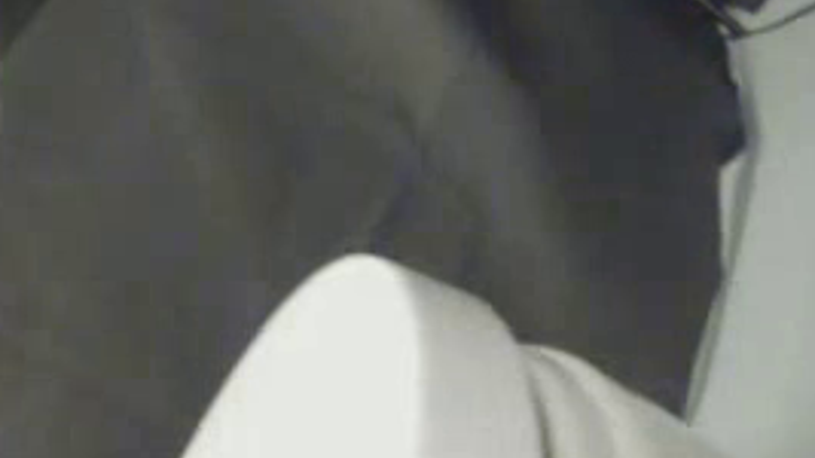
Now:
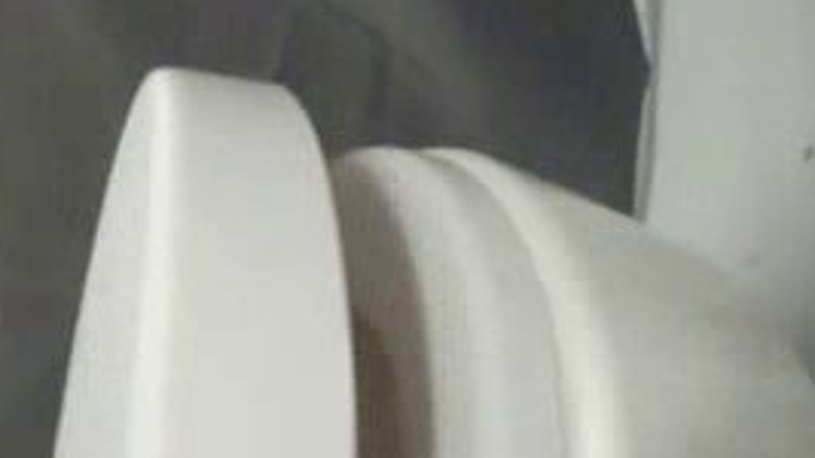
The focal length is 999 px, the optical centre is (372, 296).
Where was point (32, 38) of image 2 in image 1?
[155, 150]
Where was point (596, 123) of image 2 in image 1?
[664, 326]
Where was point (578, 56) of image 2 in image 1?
[658, 258]
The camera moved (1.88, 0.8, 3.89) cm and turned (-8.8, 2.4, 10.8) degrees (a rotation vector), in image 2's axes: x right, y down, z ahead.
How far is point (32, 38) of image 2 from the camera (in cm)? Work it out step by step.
Same point in image 1: (155, 150)
Lens distortion: too large to triangulate
Depth by eye ≈ 65.2 cm
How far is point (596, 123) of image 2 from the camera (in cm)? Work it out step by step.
Same point in image 1: (664, 326)
Lens distortion: too large to triangulate
Depth by eye ≈ 83.4 cm
